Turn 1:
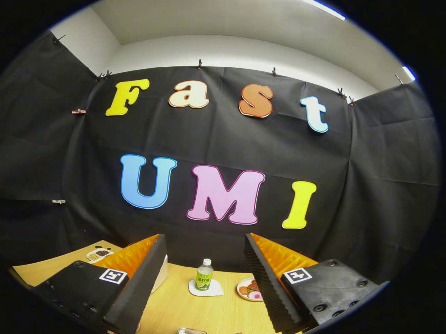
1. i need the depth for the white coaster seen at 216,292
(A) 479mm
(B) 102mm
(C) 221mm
(A) 479mm
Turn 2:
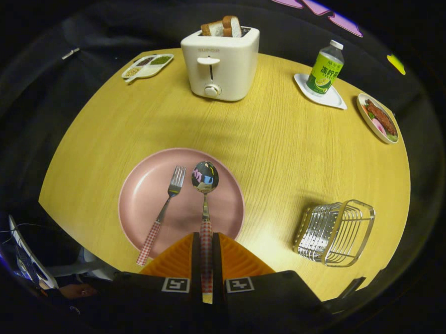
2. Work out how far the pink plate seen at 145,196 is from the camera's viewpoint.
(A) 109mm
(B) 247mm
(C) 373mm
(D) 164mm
(B) 247mm
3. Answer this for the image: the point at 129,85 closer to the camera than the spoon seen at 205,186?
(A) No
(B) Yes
(A) No
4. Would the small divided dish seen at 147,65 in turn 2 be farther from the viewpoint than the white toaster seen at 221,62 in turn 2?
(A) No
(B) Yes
(B) Yes
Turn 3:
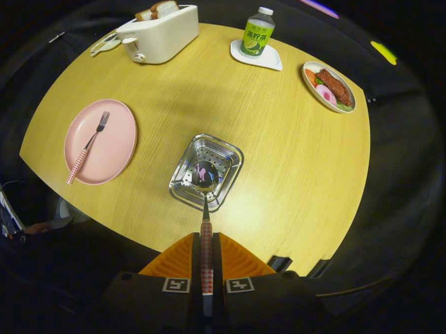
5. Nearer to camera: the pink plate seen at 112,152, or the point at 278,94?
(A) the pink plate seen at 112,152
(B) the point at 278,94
(A) the pink plate seen at 112,152
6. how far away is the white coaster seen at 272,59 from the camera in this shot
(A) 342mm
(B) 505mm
(A) 342mm
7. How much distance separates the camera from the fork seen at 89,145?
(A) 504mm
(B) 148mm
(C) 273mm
(C) 273mm
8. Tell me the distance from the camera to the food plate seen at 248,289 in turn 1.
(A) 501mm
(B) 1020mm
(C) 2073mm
(A) 501mm
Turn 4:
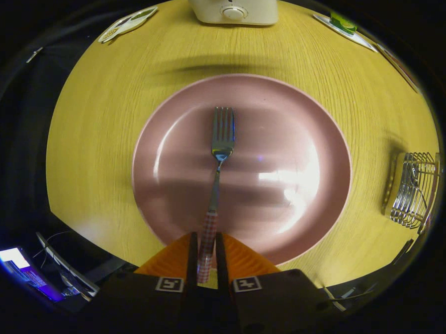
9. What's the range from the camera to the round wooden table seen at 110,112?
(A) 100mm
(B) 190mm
(B) 190mm
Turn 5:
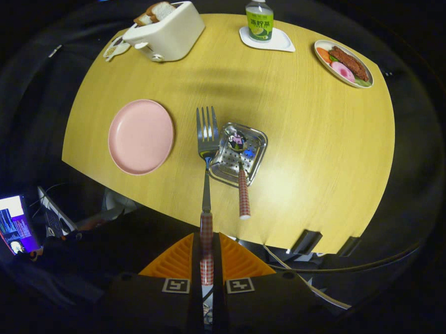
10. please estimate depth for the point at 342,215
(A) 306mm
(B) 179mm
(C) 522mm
(A) 306mm
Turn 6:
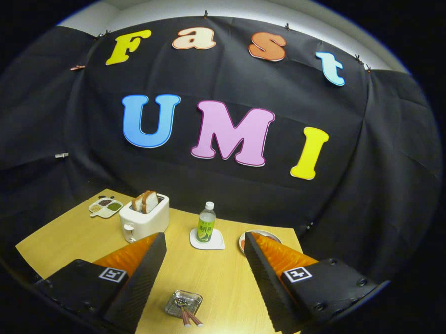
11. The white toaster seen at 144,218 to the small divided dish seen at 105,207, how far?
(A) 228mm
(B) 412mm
(B) 412mm
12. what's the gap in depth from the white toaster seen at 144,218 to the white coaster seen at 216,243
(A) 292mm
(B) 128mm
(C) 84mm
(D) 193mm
(B) 128mm
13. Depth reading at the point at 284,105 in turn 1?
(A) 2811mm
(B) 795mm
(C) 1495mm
(B) 795mm
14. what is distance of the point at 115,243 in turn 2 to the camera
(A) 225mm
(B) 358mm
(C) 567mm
(A) 225mm
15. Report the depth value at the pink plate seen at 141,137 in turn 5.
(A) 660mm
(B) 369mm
(B) 369mm
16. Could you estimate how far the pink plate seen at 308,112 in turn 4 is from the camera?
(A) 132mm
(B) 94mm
(A) 132mm
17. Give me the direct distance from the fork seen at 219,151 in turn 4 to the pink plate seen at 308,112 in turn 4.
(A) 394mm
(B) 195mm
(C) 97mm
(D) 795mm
(C) 97mm
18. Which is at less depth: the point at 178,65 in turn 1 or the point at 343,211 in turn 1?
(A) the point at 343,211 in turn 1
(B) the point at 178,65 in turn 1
(A) the point at 343,211 in turn 1
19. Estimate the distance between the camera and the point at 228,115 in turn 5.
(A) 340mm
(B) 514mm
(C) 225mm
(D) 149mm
(A) 340mm
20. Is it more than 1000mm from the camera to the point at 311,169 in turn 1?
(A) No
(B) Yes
(A) No
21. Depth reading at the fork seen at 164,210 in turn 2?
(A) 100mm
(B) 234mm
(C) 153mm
(B) 234mm
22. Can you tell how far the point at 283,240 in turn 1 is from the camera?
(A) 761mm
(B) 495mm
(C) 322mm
(A) 761mm
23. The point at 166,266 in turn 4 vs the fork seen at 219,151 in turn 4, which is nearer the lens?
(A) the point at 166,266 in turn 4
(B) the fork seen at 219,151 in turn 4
(A) the point at 166,266 in turn 4
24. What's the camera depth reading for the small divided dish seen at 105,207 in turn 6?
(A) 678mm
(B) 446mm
(A) 678mm
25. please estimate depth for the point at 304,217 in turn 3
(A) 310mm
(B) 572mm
(A) 310mm
